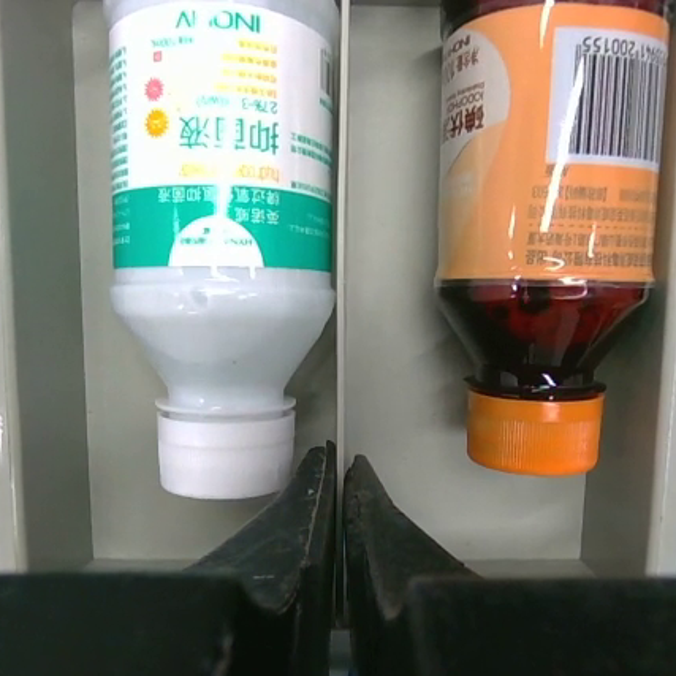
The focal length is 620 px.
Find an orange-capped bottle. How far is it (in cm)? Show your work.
Pixel: (554, 86)
Opposite edges: (440, 234), (652, 239)
Size in the image = √((652 − 440)² + (239 − 234)²) = 212 px
Real size ≈ 4.1 cm
Depth = focal length × real size / size in the image = 620 × 4.1 / 212 = 12.0 cm
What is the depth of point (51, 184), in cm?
13.7
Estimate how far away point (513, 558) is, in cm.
17.0
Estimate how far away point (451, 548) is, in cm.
16.9
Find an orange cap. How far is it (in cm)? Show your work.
Pixel: (546, 439)
Opposite edges: (467, 432), (598, 436)
Size in the image = √((598 − 467)² + (436 − 432)²) = 131 px
Real size ≈ 2.7 cm
Depth = focal length × real size / size in the image = 620 × 2.7 / 131 = 12.8 cm
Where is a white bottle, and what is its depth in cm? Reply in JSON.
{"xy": [220, 86], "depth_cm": 11.2}
